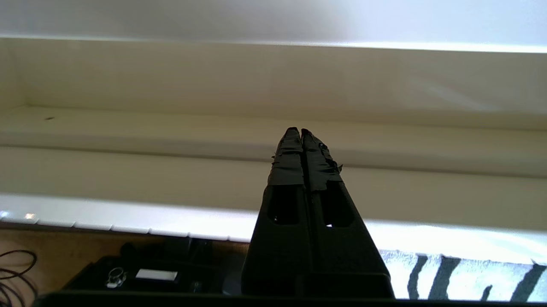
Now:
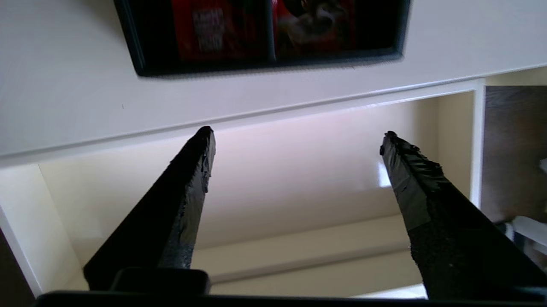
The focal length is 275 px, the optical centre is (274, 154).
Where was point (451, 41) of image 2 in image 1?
out of view
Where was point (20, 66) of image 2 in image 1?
out of view
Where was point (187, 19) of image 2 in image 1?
out of view
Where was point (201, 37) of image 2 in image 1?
out of view
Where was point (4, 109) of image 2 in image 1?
out of view
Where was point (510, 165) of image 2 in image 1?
out of view
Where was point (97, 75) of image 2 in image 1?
out of view
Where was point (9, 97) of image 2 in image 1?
out of view
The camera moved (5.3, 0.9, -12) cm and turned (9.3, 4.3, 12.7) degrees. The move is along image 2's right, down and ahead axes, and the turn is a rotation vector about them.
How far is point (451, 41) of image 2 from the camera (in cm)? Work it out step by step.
Same point in image 1: out of view, so can't triangulate
Estimated depth: about 21.7 cm
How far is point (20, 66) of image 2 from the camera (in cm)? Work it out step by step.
Same point in image 1: out of view, so can't triangulate
Estimated depth: about 19.9 cm
